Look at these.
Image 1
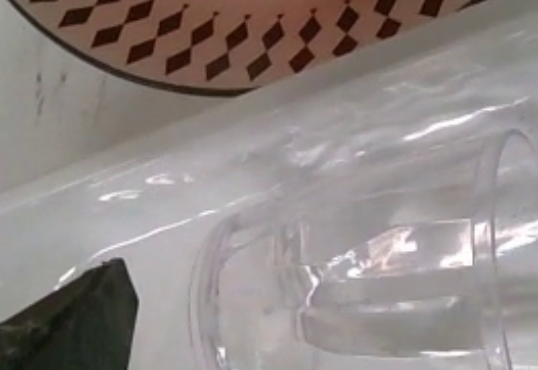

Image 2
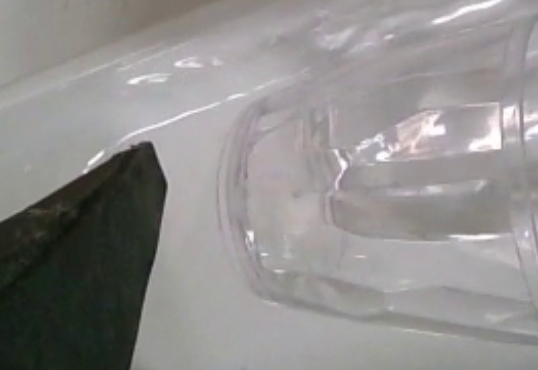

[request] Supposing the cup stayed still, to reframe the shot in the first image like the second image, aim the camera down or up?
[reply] Down.
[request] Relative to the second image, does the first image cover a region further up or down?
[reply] Up.
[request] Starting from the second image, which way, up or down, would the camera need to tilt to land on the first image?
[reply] Up.
